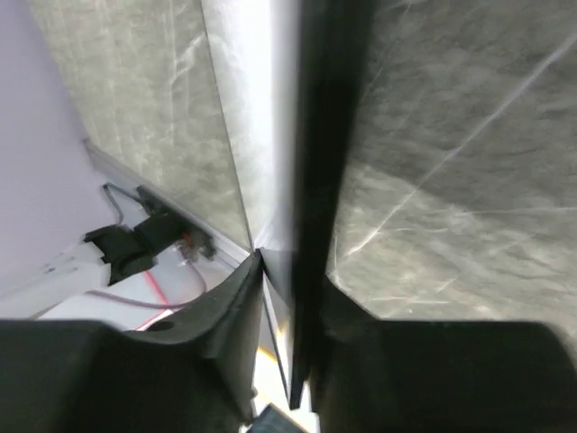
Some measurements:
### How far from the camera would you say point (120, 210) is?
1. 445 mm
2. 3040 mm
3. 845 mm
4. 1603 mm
3.

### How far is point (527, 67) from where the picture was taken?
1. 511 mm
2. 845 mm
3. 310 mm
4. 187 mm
4.

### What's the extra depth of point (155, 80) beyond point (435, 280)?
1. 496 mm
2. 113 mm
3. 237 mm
2.

